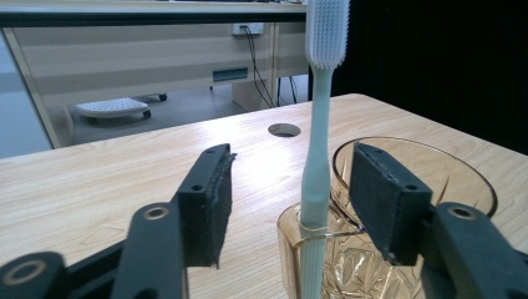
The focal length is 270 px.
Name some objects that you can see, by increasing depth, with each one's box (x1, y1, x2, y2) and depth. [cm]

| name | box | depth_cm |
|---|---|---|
| light green toothbrush | [300, 0, 349, 299] | 8.9 |
| amber glass cup | [278, 137, 497, 299] | 14.2 |
| white power outlet | [232, 22, 264, 35] | 143.1 |

